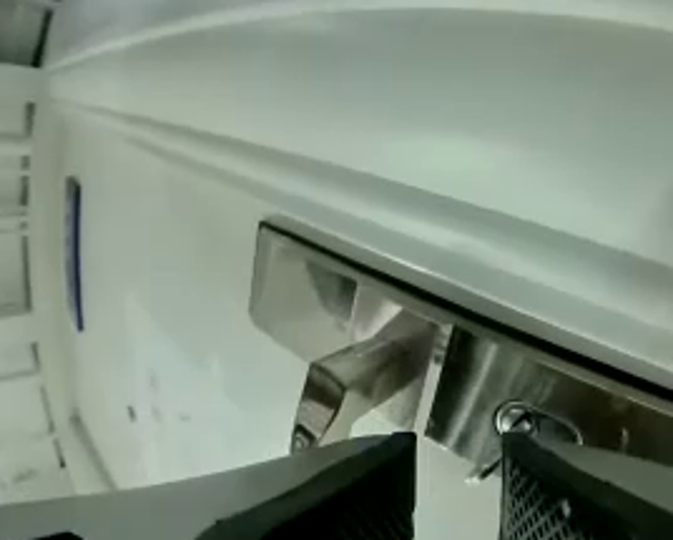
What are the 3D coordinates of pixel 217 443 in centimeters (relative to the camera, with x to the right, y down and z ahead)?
(-11.5, 15.9, 34.6)

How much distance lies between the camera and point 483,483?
16.9 centimetres

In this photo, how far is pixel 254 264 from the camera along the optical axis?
0.887ft

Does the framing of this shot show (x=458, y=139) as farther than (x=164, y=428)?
No

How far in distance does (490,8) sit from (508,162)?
0.05 meters

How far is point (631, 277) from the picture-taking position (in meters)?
0.09

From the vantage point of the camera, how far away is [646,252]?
87 millimetres

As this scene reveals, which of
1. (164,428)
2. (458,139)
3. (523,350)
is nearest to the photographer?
(458,139)

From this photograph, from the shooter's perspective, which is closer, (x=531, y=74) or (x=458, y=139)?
(x=531, y=74)

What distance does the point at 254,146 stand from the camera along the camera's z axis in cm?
20.6

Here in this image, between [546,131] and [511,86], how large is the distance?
0.75 inches

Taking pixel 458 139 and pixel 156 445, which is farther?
pixel 156 445

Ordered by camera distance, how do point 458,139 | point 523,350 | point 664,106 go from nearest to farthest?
point 664,106 < point 458,139 < point 523,350

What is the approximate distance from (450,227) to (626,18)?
0.297ft

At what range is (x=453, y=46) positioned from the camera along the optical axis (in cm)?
11.4

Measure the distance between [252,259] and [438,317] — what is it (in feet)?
0.50

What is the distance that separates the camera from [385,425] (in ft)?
0.68

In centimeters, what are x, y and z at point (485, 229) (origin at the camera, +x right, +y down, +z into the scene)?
(5.1, -1.4, 12.4)

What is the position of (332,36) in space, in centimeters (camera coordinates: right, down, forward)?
(-0.6, -10.0, 14.9)

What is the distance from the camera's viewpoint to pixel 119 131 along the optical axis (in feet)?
1.21

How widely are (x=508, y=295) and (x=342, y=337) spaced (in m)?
0.11

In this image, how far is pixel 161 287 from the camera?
0.39 m

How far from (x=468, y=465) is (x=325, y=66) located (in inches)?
8.03
